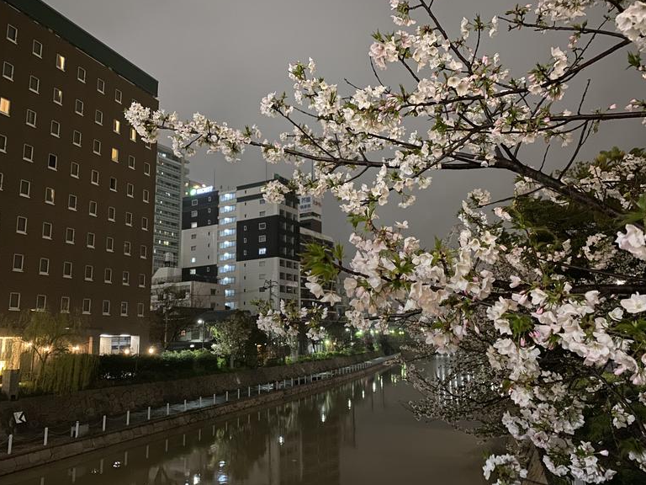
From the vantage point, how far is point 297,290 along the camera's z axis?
6952 cm

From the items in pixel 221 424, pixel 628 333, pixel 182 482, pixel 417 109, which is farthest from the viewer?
pixel 221 424

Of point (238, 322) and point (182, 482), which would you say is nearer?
point (182, 482)

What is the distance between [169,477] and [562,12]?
1568 centimetres

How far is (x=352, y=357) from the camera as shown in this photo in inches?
2348

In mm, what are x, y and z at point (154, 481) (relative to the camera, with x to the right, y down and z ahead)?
(-5078, 7180, 14145)

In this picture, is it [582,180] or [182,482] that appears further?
[182,482]

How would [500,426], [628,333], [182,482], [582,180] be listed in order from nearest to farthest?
[628,333] → [582,180] → [500,426] → [182,482]

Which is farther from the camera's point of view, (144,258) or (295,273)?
(295,273)

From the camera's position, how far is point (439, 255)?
2349 millimetres

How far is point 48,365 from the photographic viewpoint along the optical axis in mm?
19402

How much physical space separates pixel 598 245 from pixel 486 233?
8.28ft

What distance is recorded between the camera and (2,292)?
2342 cm

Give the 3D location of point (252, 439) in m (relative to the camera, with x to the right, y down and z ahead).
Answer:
(-3.04, 8.55, 20.34)

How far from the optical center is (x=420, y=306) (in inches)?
93.4

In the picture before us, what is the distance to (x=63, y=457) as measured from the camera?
15.3 meters

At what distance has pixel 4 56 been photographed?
24.9 meters

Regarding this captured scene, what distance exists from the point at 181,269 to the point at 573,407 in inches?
2989

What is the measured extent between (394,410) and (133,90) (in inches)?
1105

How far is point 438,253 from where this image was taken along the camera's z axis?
7.73ft

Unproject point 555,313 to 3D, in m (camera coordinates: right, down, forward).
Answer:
(1.09, 0.33, 2.20)

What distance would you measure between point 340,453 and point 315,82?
17.4 metres

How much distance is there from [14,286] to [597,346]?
2781 cm
